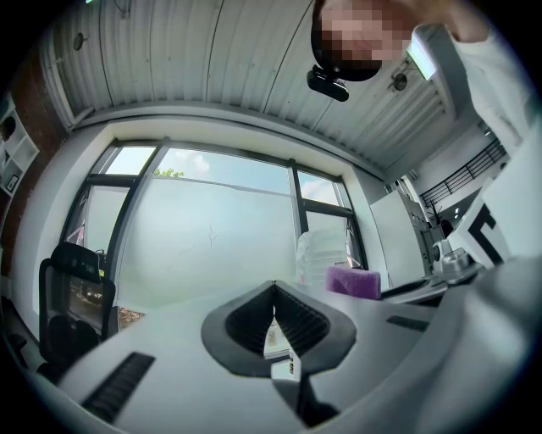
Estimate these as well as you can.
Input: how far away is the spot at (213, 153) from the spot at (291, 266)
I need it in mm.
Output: 1567
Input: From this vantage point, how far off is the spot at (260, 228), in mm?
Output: 1183
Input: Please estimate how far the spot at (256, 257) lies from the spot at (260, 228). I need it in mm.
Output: 269
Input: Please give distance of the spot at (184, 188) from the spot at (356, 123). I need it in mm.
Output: 2327
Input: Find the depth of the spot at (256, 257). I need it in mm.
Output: 1060
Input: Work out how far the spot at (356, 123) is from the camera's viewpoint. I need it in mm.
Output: 1352
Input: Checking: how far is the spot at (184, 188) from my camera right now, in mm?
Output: 1107
